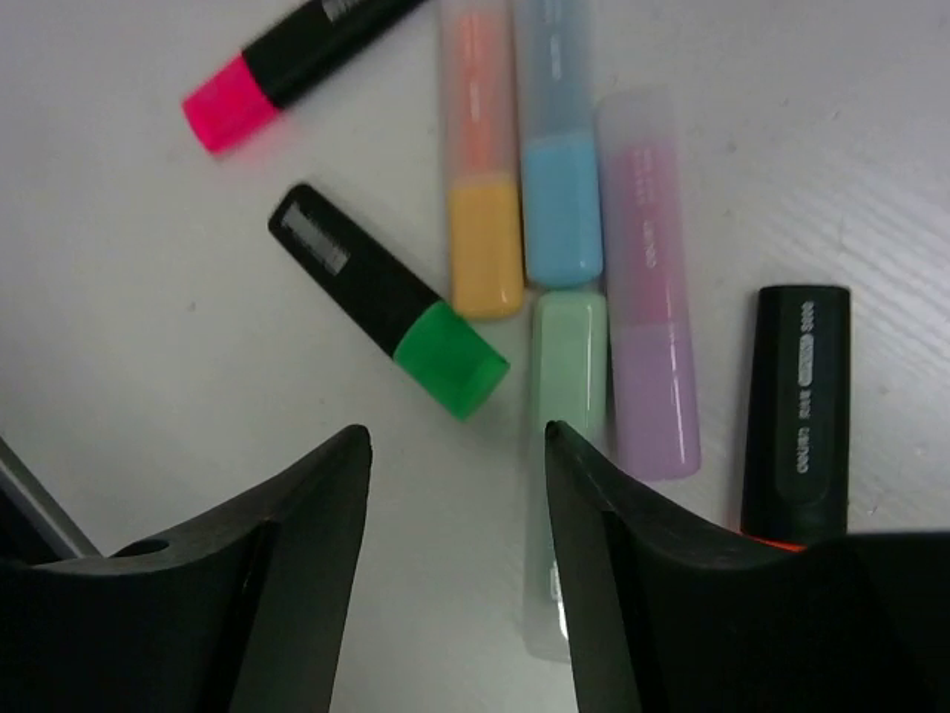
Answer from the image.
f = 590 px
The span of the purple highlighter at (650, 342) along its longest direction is 121 mm.
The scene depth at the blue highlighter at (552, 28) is 182 mm.
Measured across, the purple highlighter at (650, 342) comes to 22 mm.
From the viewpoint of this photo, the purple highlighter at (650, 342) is 172 mm away.
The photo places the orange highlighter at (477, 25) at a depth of 188 mm.
